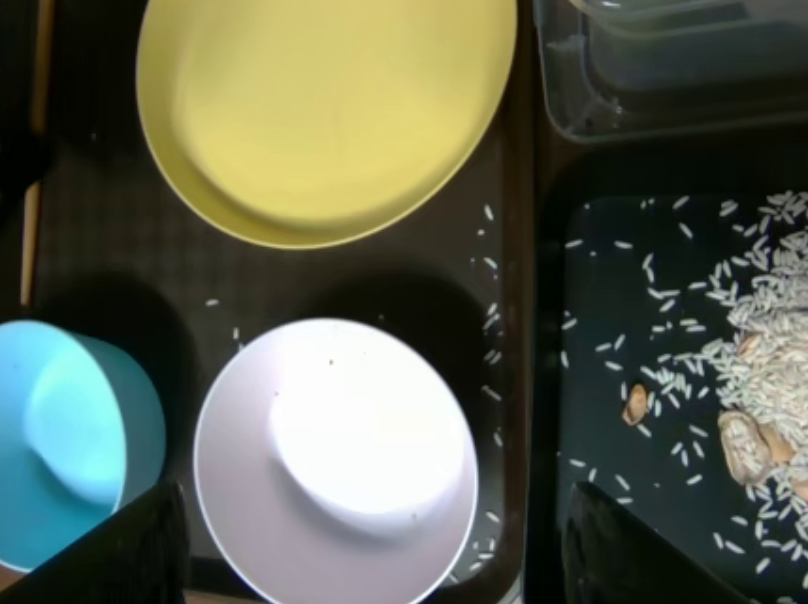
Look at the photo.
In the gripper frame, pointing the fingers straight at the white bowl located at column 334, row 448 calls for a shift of 1.7 cm to the left and 10.4 cm down.
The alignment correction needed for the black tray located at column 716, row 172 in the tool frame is 13.5 cm to the right and 2.2 cm up.
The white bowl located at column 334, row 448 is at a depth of 28.3 cm.
